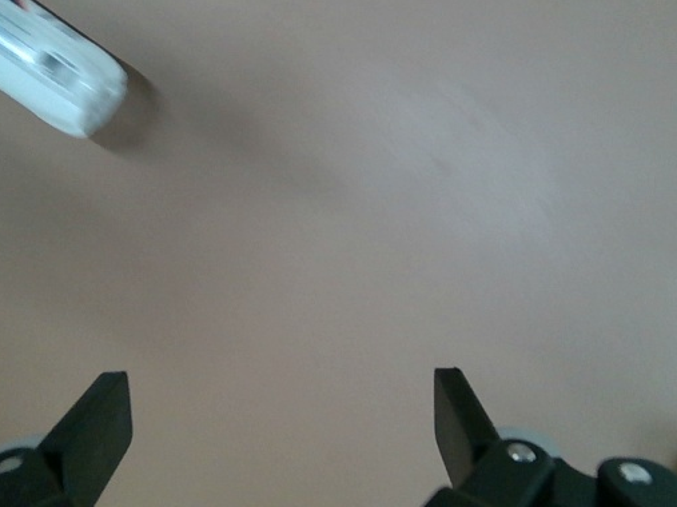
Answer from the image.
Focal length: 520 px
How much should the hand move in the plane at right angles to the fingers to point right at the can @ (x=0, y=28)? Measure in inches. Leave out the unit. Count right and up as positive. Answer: [-9.0, 6.1]
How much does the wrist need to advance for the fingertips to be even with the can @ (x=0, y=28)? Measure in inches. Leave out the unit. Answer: 9.8
